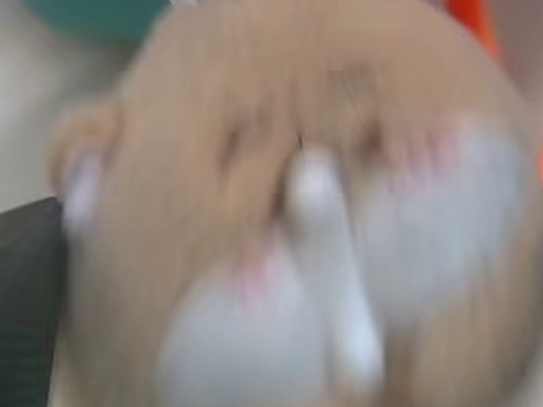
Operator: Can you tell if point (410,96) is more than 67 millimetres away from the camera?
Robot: yes
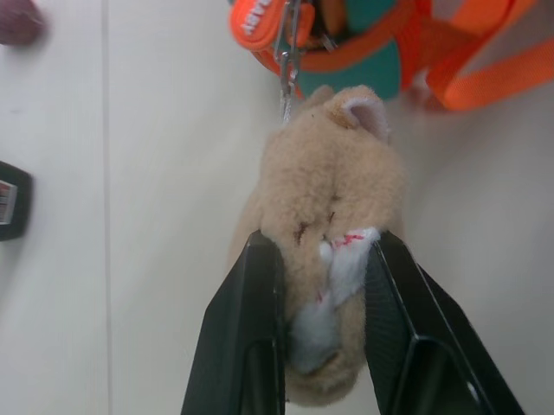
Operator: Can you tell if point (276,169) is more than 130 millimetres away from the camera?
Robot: no
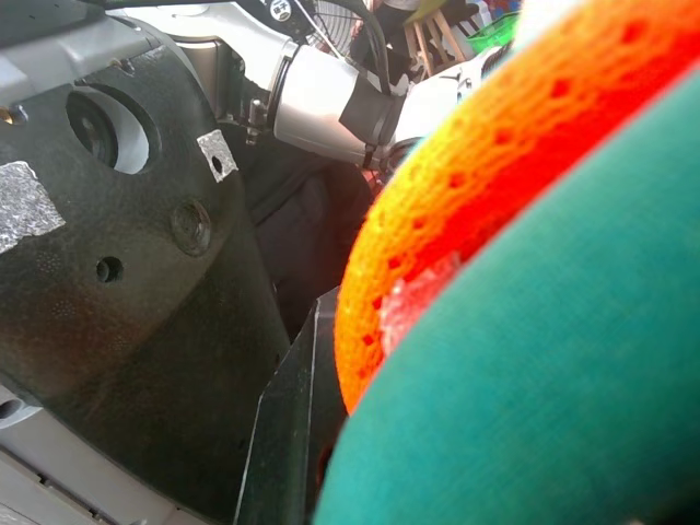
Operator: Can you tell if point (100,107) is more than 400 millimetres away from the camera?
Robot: no
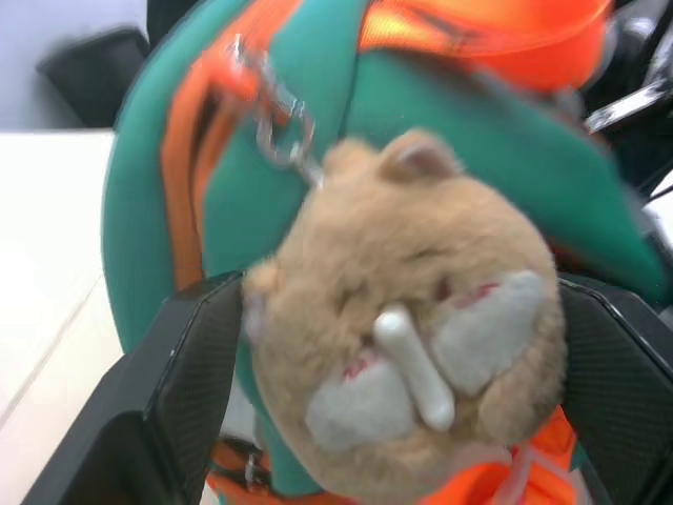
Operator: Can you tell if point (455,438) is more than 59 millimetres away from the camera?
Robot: yes
